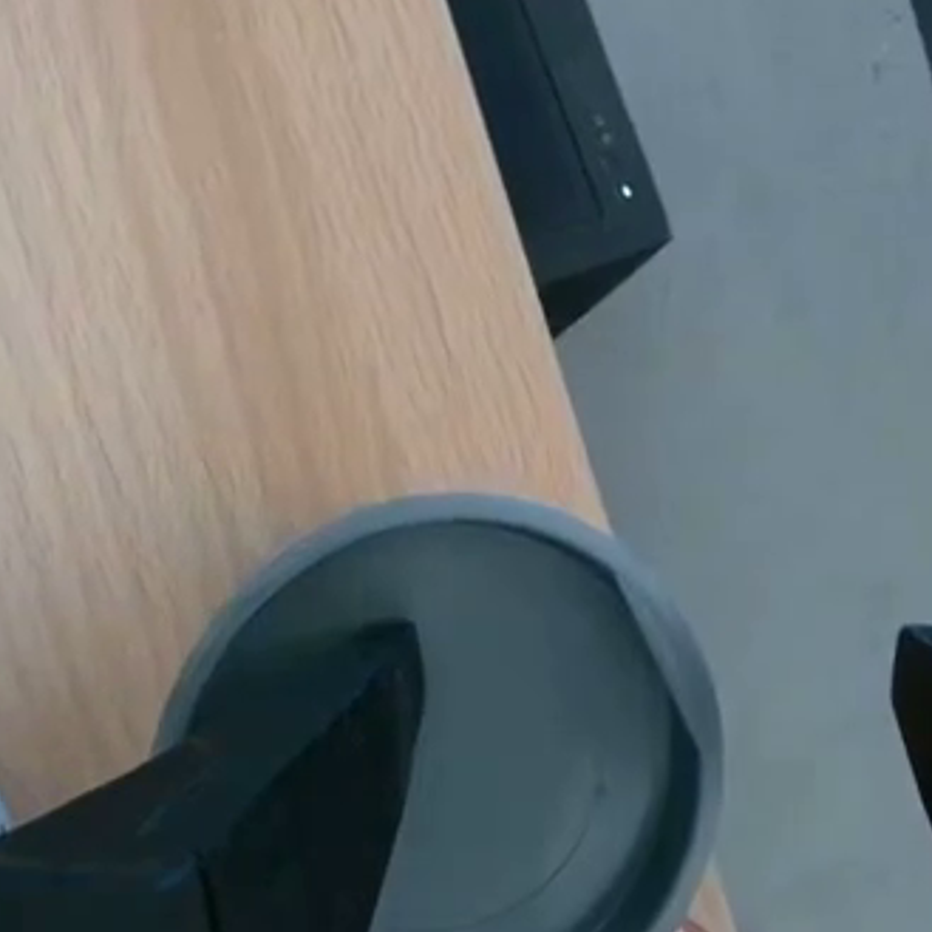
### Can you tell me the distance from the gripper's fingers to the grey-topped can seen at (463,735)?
The fingertips are 1.1 inches from the grey-topped can seen at (463,735).

